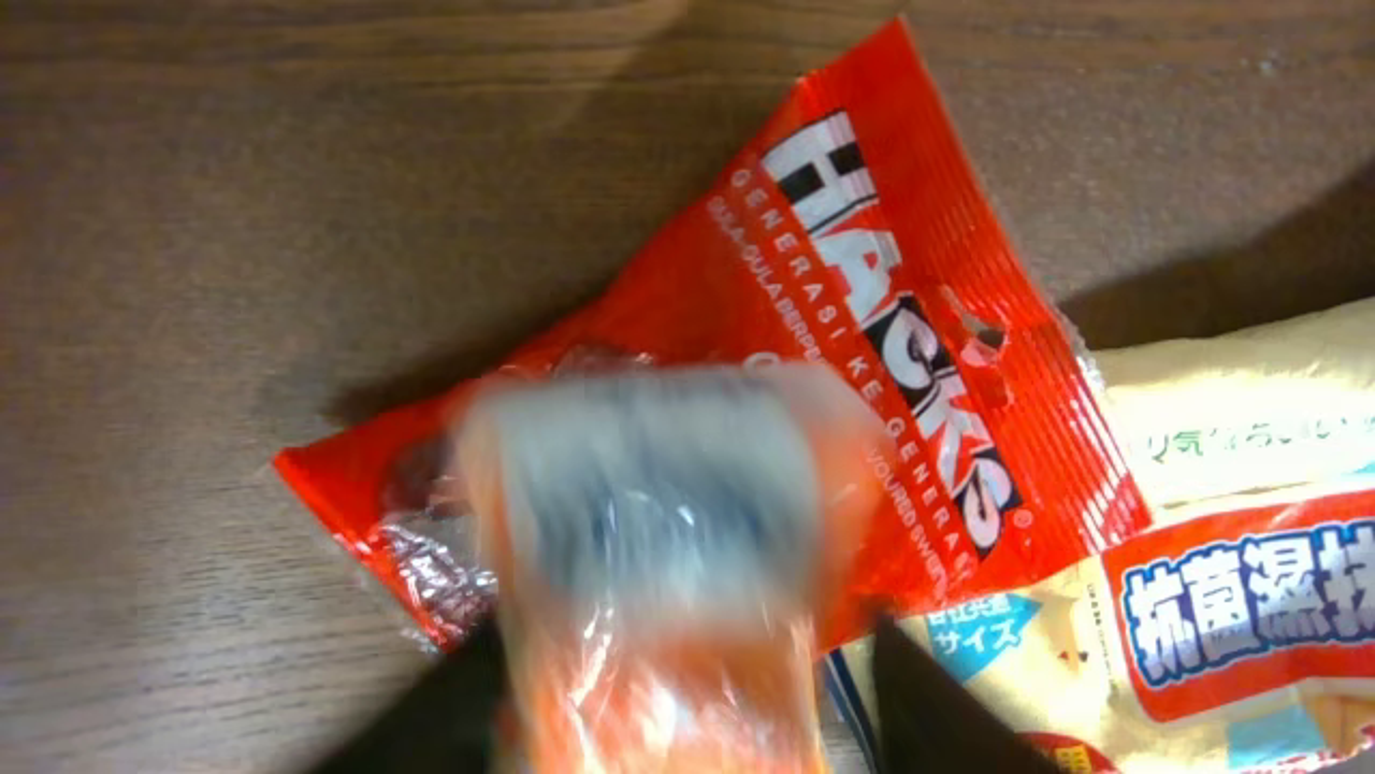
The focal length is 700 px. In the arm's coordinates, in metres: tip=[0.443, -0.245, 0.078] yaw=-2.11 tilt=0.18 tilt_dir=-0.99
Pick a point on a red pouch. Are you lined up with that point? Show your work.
Red pouch: pixel (838, 261)
Where the gripper would land: (660, 426)
Offset right in the image ≈ 0.031 m
Offset up in the image ≈ 0.045 m
Image right, in the arm's axes = (cos(yaw), sin(yaw)) = (cos(-2.11), sin(-2.11)) = (-0.513, -0.858)
Image up, in the arm's axes = (-sin(yaw), cos(yaw)) = (0.858, -0.513)
Move = offset right × image right + offset up × image up = 0.031 × (-0.513, -0.858) + 0.045 × (0.858, -0.513) = (0.023, -0.050) m
Goal = tip + move = (0.443, -0.245) + (0.023, -0.050) = (0.466, -0.295) m
Length of the move = √(0.023² + (-0.050)²) = 0.055 m
Lined up (within 0.02 m)? 0.055 ≥ 0.02, so no
